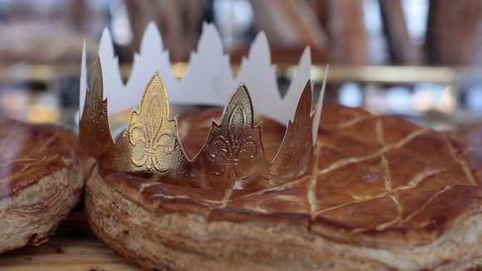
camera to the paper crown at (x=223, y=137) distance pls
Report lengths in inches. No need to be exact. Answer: Looks like 24 inches.
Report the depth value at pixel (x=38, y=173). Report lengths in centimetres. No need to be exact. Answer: The camera is 60 centimetres from pixel (x=38, y=173).
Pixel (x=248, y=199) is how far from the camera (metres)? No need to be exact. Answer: Approximately 0.58 metres.
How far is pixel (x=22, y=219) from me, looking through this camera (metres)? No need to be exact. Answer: It's 0.59 metres away.
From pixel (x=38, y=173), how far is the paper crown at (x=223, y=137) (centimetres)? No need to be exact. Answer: About 14 centimetres.
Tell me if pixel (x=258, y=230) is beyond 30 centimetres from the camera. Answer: yes
